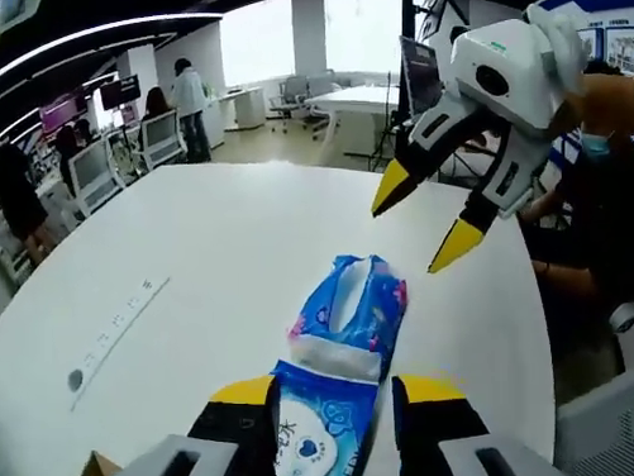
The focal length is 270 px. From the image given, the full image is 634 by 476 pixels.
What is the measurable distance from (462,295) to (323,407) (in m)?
0.23

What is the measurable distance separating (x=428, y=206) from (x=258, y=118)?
4530mm

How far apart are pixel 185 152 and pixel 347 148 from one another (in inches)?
69.85

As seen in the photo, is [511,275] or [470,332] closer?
[470,332]

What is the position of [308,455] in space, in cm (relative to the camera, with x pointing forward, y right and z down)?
(16.1, -1.1, 17.1)

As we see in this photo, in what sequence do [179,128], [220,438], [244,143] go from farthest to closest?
1. [244,143]
2. [179,128]
3. [220,438]

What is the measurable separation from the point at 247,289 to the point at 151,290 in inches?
6.97

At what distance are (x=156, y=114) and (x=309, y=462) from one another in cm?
290.1

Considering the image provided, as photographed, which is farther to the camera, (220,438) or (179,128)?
(179,128)

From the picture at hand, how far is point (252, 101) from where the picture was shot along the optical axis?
13.383ft

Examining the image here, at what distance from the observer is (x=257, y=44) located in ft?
13.37

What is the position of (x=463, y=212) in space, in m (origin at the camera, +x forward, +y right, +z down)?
(0.167, 0.102, -0.020)

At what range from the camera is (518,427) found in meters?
0.16

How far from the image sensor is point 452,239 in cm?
17.0

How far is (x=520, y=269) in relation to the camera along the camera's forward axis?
0.34 m

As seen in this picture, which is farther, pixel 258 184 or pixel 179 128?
pixel 179 128

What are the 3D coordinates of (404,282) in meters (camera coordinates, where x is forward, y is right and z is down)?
(0.309, 0.106, 0.054)

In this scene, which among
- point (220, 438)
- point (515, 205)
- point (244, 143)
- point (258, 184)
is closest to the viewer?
point (220, 438)

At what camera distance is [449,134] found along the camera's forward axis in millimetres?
173

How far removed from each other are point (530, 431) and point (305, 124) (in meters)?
4.45

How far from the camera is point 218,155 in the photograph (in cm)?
343.1

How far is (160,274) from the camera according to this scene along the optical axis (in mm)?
403

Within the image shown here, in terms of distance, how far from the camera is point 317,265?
389 mm
